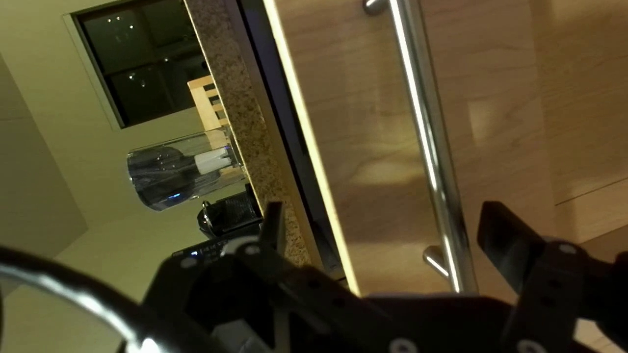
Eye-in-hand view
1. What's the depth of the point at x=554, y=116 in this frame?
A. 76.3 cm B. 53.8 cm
B
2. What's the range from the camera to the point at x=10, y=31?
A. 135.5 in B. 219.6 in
A
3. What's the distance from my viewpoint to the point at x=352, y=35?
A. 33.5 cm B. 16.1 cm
B
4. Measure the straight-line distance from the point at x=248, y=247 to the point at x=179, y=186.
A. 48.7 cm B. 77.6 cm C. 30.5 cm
B
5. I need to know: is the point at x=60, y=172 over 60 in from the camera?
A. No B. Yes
B
